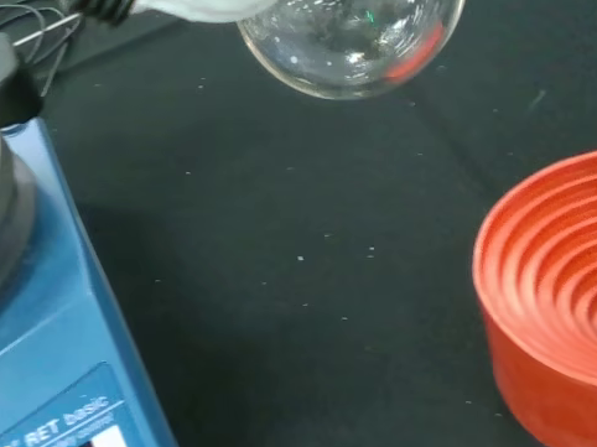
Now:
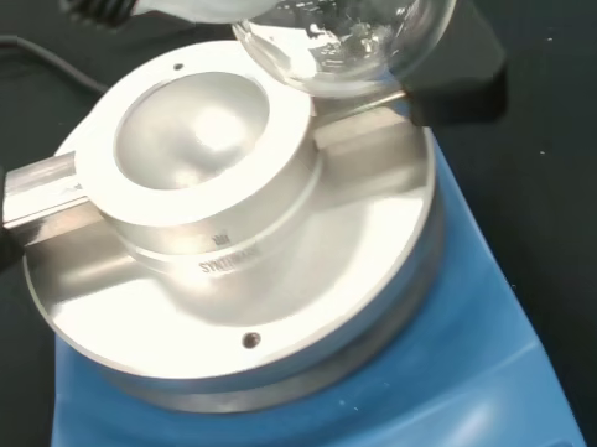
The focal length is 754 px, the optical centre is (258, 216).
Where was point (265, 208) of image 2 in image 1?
out of view
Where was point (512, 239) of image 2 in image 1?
[158, 246]
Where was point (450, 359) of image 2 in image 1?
[25, 324]
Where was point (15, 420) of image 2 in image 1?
out of view
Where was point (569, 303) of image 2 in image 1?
[197, 285]
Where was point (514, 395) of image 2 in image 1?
[67, 336]
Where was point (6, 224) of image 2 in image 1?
out of view
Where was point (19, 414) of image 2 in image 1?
out of view
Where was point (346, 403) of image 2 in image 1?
out of view
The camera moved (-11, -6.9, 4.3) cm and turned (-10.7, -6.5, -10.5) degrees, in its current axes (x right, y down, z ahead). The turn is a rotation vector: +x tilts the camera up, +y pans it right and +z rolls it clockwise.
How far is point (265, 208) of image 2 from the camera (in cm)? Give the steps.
Same point in image 1: out of view, so can't triangulate
Depth by eye ≈ 22.2 cm
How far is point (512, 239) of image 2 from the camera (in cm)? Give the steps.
Same point in image 1: (158, 246)
Lens distortion: small
With the camera's turn undone = (158, 246) rotated by (10.7, 6.5, 10.5) degrees = (252, 94)
Shift in x = 252 − 512 = -260 px
Pixels from centre = 252 − 258 = -6 px
Depth = (focal length × move right − pixels from centre × move ahead) / shift = (754 × (-11) − (-6) × 4.3) / (-260) = (-8294 − (-25.8)) / (-260) = -8268.2 / (-260) = 31.8 cm
